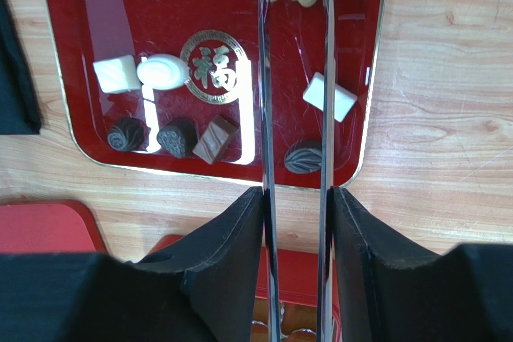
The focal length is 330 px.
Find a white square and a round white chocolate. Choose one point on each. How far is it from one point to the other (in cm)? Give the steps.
White square: at (115, 70), depth ≈ 25.1 cm
Round white chocolate: at (163, 71), depth ≈ 25.0 cm
Offset across the image ≈ 3.8 cm
Depth offset = 25.1 - 25.0 = 0.1 cm
Straight-line distance = sqrt(offset across the image^2 + depth offset^2) = sqrt(3.8^2 + 0.1^2) = 3.8 cm
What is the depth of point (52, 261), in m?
0.034
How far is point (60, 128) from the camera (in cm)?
29.6
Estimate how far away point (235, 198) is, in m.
0.294
